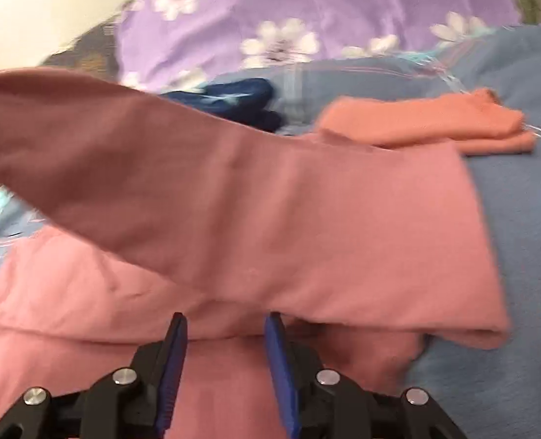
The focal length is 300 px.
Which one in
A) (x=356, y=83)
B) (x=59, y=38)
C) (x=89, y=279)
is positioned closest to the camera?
(x=89, y=279)

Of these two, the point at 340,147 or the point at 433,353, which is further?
the point at 340,147

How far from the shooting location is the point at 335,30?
735 mm

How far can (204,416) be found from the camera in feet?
0.366

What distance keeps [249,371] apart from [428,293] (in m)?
0.087

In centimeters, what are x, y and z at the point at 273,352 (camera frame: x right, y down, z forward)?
(0.2, 4.6, 9.8)

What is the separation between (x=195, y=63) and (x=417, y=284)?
954 mm

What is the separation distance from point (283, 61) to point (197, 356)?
0.845 metres

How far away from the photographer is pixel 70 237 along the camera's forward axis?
0.282 meters

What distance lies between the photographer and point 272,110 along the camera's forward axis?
0.424 meters

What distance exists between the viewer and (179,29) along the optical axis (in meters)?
0.843

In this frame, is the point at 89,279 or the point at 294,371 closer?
the point at 294,371

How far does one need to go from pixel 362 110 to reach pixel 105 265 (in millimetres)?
264

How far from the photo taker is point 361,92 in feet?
1.537

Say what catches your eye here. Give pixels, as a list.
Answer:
- sloping sheet [223,206]

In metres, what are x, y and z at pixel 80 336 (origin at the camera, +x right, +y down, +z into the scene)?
(-0.127, 0.079, 0.163)

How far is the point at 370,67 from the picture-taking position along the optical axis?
522mm

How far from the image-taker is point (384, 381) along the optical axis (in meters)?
0.102
